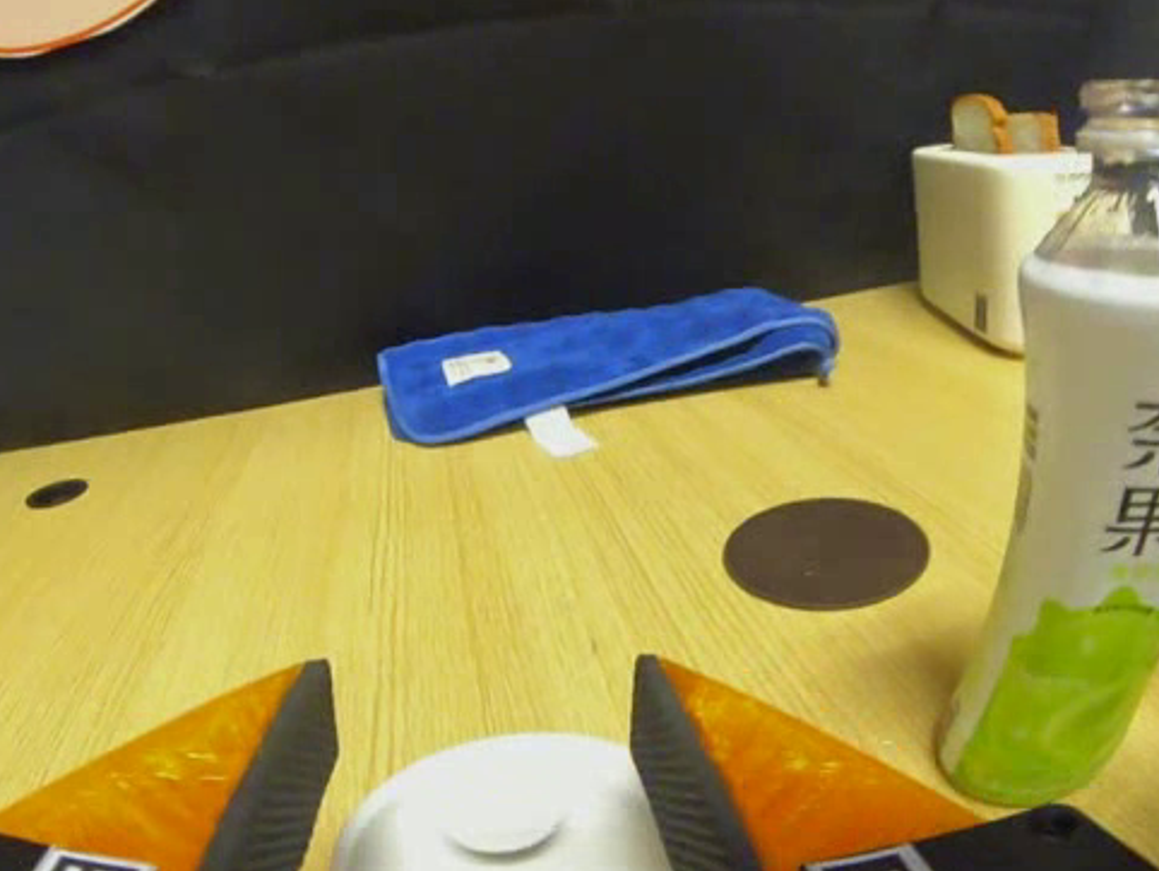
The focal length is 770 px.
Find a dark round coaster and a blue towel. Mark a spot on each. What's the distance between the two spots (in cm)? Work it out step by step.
Dark round coaster: pixel (821, 554), depth ≈ 32.6 cm
Blue towel: pixel (619, 354), depth ≈ 59.8 cm
Offset in the image plane ≈ 12.1 cm
Depth offset = 59.8 − 32.6 = 27.2 cm
Total distance = √(offset in the image plane² + depth offset²) = √(12.1² + 27.2²) = 29.8 cm
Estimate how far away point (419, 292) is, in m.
0.66
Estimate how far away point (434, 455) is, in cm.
55.3
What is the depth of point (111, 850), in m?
0.07
